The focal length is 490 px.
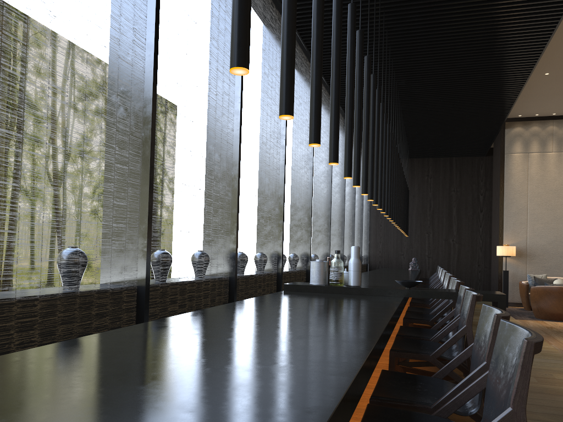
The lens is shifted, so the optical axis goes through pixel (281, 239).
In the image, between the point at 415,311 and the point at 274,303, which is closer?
the point at 274,303

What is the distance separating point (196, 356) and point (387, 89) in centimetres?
789

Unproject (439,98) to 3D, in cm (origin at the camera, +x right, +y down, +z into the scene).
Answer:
(288, -260, 891)

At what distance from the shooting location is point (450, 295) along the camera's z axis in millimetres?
3830

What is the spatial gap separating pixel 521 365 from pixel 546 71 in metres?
8.44

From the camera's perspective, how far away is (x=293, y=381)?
4.09 ft

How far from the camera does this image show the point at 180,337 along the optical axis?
1831mm

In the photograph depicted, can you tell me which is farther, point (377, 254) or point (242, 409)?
point (377, 254)

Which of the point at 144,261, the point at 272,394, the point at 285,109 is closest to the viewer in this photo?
the point at 272,394

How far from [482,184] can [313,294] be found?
37.5 ft

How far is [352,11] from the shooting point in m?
3.50

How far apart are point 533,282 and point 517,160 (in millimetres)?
2718

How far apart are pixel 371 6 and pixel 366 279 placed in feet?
11.1

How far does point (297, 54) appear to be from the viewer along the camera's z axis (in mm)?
7094

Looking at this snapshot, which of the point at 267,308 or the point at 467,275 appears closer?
the point at 267,308

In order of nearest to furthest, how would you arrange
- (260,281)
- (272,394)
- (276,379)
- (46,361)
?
(272,394) < (276,379) < (46,361) < (260,281)

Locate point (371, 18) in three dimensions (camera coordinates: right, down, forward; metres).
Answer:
(1.11, -2.73, 6.01)

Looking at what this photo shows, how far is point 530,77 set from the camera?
8407 millimetres

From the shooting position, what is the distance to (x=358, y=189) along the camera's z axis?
12.6 meters

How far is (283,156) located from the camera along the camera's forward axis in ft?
19.7

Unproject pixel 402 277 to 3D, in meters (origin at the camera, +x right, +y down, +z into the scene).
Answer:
(1.94, 0.60, 7.79)

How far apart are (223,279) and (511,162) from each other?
28.7 ft

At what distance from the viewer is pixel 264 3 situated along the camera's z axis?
5.66 metres
